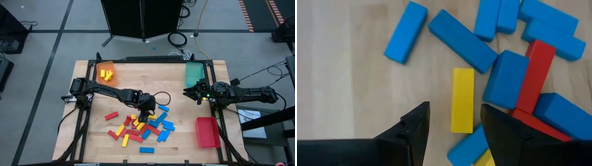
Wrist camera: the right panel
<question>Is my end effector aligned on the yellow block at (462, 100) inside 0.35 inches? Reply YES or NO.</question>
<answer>NO</answer>
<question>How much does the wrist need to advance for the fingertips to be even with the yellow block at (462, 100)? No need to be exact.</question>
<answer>6 centimeters</answer>
